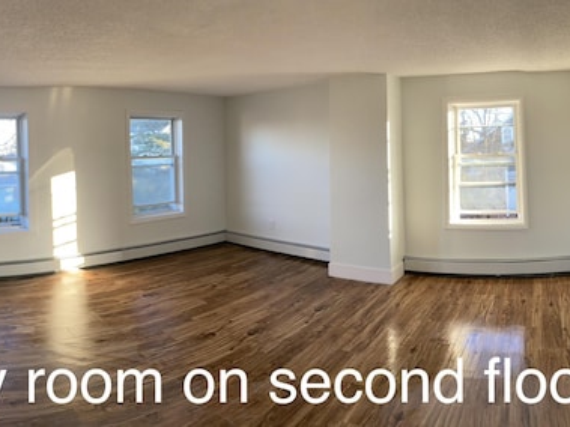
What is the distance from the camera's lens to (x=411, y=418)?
267cm

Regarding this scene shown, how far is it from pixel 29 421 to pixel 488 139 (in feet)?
15.9

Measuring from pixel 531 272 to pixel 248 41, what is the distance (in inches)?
148

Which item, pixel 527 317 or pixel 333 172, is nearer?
pixel 527 317

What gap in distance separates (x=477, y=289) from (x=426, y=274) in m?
0.67

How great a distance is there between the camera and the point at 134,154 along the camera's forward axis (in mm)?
6651

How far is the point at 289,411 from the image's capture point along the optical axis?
2.72m

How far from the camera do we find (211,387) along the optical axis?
9.82 ft

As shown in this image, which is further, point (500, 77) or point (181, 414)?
point (500, 77)

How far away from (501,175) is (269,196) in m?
2.72

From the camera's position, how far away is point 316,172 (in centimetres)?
641

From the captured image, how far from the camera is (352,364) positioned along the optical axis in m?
3.33

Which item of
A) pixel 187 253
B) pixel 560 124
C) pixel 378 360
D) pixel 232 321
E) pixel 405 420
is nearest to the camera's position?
pixel 405 420

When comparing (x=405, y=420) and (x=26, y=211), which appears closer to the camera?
(x=405, y=420)

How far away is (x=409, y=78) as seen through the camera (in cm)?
566

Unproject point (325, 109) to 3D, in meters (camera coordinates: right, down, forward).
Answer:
(0.45, -1.17, 6.19)

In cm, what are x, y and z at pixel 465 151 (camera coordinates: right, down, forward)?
(183, -64, 575)

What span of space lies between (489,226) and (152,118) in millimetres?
4049

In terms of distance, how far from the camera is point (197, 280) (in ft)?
18.2

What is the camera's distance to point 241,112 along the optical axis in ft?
24.0

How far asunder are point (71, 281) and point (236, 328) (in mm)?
2359

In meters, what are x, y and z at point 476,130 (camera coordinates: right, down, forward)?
(1.92, -0.84, 5.72)

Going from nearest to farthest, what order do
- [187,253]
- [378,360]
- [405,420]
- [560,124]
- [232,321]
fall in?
[405,420] < [378,360] < [232,321] < [560,124] < [187,253]
